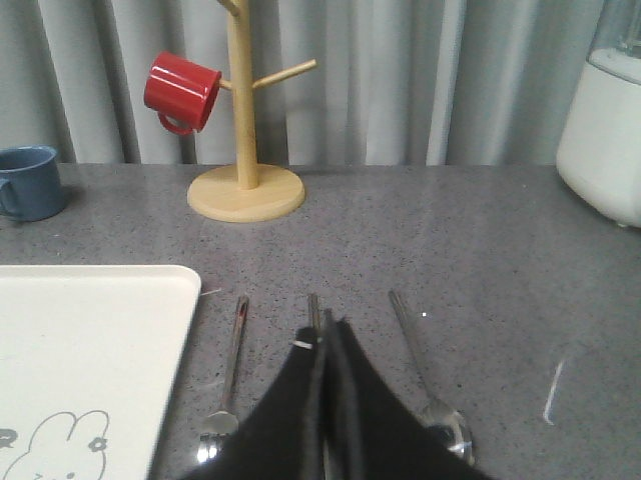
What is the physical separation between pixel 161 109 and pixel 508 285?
16.38 inches

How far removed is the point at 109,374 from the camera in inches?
14.78

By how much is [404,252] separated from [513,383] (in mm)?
184

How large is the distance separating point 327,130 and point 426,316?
0.37m

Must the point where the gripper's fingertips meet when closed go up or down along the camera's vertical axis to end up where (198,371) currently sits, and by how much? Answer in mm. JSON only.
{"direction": "down", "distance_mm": 78}

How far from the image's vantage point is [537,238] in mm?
557

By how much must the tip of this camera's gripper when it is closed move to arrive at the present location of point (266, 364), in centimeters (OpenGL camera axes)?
(-4.3, -7.5, -27.2)

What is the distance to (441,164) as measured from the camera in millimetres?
727

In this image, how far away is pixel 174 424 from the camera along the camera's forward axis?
0.34 metres

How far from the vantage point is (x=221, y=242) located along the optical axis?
1.762 ft

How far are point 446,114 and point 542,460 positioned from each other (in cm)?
48.1

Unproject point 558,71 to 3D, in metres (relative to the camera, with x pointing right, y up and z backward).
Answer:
(0.328, 0.214, -0.678)

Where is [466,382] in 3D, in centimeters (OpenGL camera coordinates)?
(11.3, -11.7, -37.6)

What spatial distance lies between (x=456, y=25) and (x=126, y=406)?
1.846 feet

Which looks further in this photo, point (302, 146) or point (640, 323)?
point (302, 146)

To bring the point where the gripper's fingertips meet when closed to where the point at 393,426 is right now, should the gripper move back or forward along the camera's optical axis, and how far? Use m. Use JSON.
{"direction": "back", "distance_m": 0.044}

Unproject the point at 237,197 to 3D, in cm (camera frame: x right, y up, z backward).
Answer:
(-9.8, 3.8, -60.5)

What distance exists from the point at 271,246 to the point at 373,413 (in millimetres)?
461

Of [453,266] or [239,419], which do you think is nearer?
[239,419]

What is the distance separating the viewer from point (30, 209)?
567 mm

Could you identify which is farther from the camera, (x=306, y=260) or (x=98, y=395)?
(x=306, y=260)

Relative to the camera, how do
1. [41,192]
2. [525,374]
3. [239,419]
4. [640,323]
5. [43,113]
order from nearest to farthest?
[239,419], [525,374], [640,323], [41,192], [43,113]

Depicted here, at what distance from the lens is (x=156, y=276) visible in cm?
47.4

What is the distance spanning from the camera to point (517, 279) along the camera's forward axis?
1.607 feet

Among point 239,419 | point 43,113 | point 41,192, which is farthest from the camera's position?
point 43,113

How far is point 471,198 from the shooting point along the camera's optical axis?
0.64 meters

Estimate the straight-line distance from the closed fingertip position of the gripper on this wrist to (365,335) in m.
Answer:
0.31
